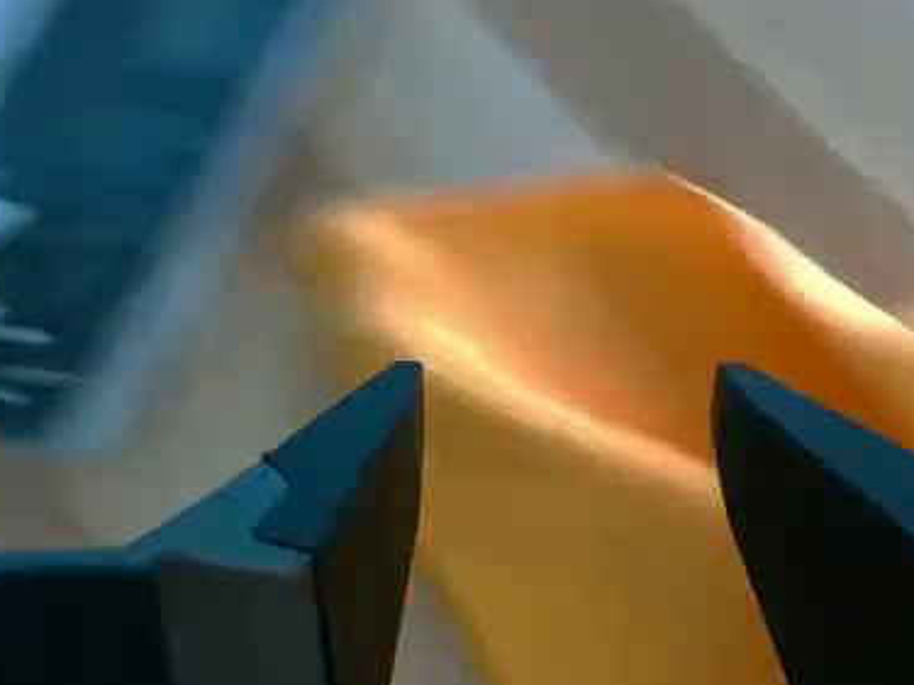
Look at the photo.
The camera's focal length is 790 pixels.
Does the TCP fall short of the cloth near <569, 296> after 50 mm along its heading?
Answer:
Yes.
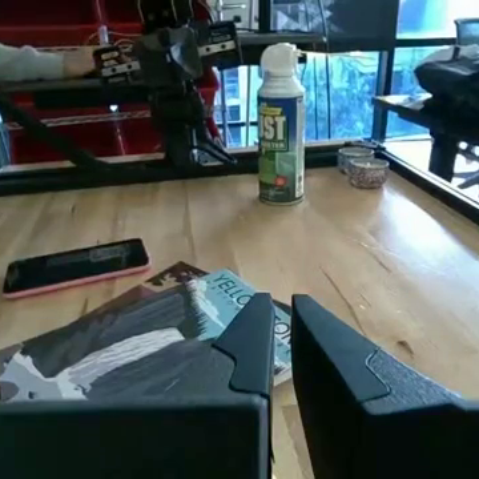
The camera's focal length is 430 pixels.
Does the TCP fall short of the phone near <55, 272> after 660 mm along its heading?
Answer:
No.
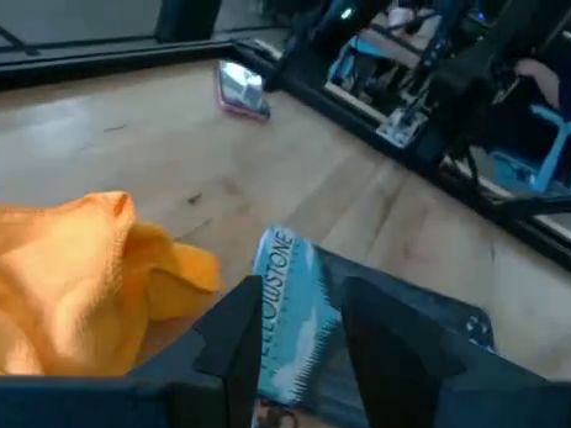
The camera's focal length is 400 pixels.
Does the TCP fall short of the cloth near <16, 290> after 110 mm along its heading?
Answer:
No.
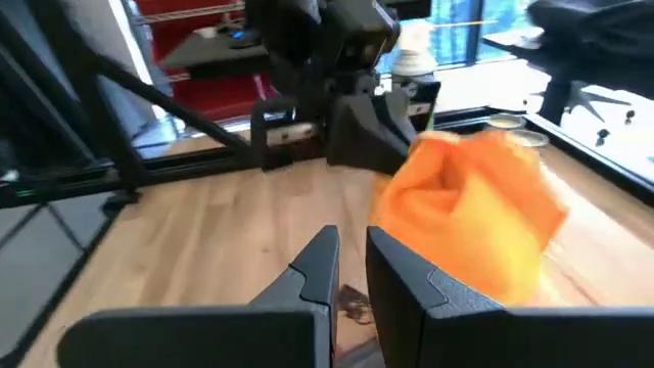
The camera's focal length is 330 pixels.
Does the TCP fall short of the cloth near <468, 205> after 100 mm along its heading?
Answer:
No.
